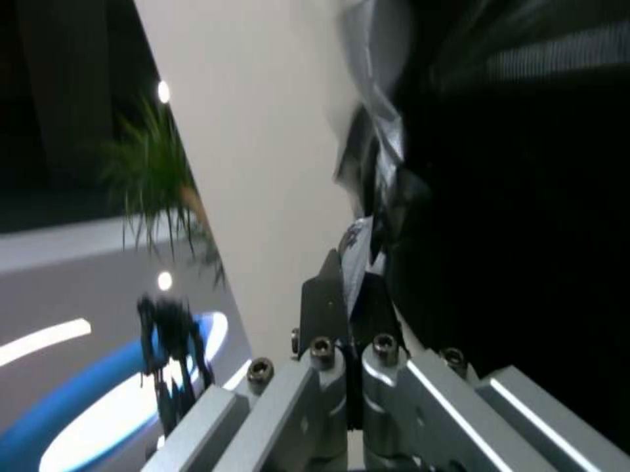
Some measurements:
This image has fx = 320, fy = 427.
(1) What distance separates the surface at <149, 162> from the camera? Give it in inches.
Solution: 53.7 in
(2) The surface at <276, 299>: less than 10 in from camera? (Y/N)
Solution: N
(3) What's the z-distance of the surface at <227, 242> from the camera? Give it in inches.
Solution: 28.8 in
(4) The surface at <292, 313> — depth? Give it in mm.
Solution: 511 mm
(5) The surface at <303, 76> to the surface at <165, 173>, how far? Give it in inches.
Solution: 46.0 in
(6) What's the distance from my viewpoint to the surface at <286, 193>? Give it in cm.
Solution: 48.7 cm
